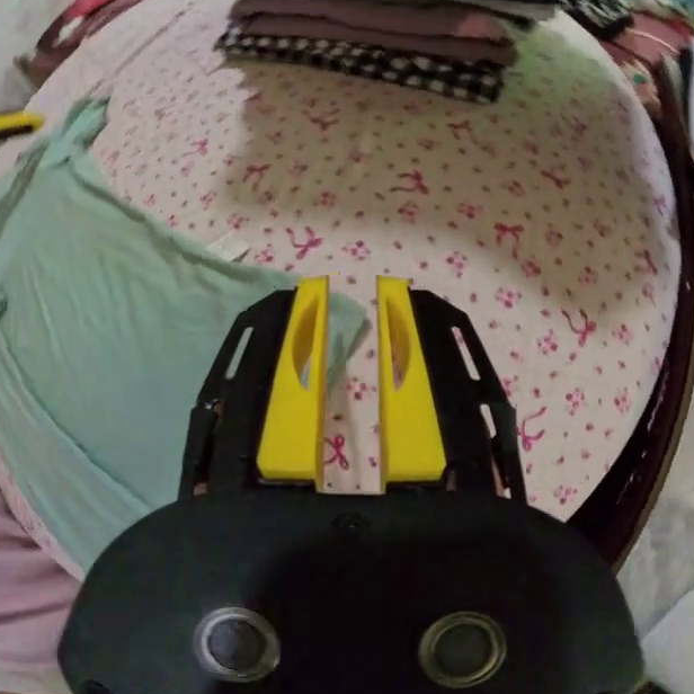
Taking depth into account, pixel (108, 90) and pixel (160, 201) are three hundred fifty millimetres apart.
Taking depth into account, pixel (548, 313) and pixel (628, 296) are eighty-six millimetres apart.
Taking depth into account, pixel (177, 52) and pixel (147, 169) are two hundred sixty-seven millimetres apart.
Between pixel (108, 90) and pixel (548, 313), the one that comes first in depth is pixel (548, 313).
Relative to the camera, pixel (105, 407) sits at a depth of two hundred thirty-seven millimetres.
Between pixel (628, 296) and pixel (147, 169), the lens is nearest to pixel (628, 296).
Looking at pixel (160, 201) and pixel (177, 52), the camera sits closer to pixel (160, 201).
